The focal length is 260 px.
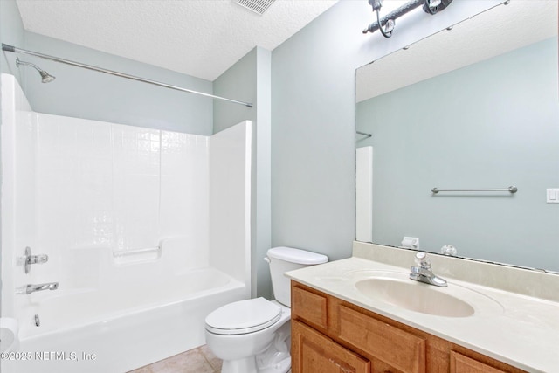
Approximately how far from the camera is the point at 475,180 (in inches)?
43.4

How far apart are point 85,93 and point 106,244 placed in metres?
1.38

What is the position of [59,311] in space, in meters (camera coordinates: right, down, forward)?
(-1.72, 0.98, 2.02)

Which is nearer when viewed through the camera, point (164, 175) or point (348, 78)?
point (348, 78)

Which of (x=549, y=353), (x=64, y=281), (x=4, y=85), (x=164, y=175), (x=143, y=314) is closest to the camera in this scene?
(x=549, y=353)

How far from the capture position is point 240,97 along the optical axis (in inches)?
97.3

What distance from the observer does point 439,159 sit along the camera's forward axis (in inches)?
48.3

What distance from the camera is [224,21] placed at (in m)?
1.92

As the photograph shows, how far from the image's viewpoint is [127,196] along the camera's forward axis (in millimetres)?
2414

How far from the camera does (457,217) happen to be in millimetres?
1156

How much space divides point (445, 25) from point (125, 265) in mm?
2880

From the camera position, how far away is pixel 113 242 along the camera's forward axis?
2328 mm

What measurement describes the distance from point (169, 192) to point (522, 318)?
265cm

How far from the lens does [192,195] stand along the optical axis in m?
2.77

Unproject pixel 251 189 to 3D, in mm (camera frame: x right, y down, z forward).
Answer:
(-242, 31, 2264)

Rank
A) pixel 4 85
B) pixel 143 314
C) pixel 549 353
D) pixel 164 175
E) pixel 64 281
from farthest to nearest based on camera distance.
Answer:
pixel 164 175 → pixel 64 281 → pixel 143 314 → pixel 4 85 → pixel 549 353

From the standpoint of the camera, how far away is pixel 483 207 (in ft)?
3.54

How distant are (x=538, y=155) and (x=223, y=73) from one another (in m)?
2.66

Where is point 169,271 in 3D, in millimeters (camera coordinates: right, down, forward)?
(-1098, 849, 2578)

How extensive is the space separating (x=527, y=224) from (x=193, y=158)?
2633 millimetres

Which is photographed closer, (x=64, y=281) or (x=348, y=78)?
(x=348, y=78)

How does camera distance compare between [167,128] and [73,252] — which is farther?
[167,128]

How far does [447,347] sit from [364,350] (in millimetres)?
296
